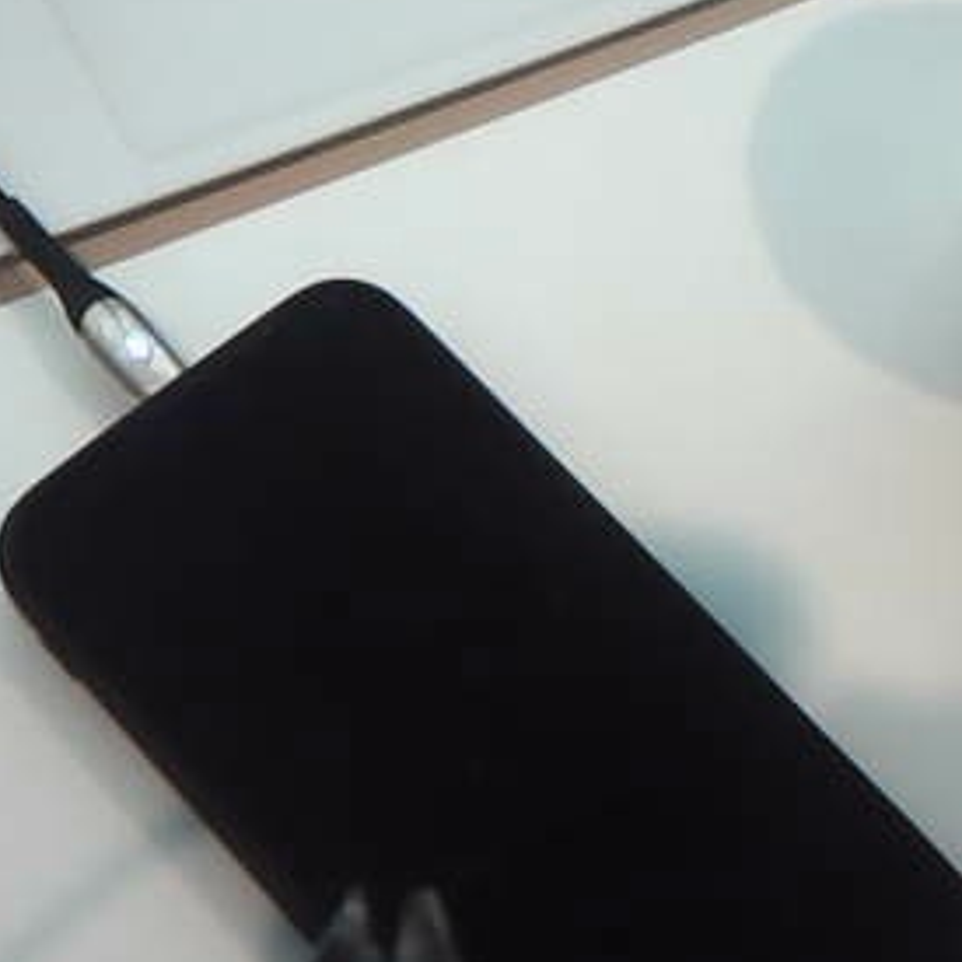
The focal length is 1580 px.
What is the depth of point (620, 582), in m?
0.26
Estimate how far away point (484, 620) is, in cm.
25.6
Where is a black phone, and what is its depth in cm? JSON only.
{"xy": [397, 655], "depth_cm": 25.1}
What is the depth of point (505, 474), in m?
0.27
